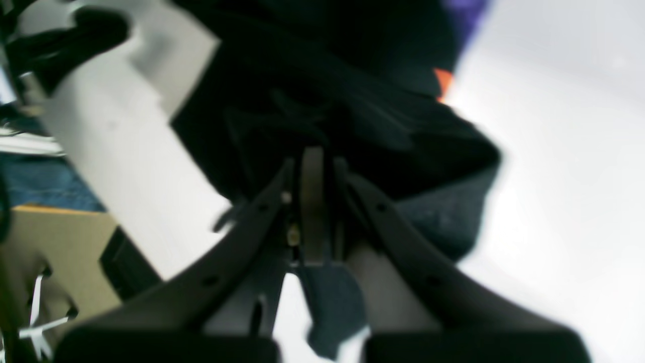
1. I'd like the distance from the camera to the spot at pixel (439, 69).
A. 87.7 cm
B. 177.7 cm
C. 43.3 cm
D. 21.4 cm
D
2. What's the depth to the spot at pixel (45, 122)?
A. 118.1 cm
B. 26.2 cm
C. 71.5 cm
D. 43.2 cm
D
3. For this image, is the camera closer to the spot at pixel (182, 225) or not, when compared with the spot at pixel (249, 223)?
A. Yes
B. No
B
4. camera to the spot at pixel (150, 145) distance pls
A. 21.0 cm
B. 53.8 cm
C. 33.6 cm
C
